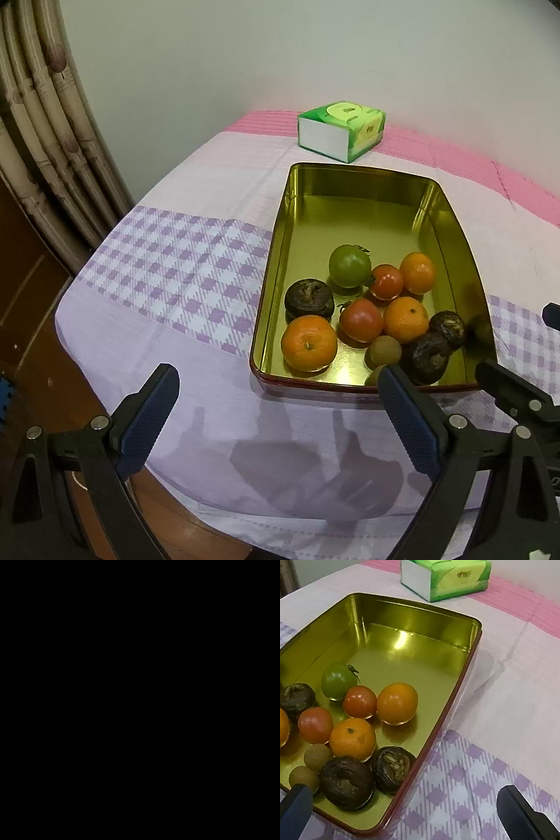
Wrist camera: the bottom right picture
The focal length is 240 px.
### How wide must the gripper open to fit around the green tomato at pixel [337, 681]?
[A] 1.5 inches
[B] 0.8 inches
[A]

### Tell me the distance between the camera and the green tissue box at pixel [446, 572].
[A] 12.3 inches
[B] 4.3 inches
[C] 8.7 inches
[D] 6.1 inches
[A]

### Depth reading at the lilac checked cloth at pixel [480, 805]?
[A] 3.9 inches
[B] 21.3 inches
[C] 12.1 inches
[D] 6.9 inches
[D]

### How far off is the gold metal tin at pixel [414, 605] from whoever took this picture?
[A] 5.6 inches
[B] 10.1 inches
[B]

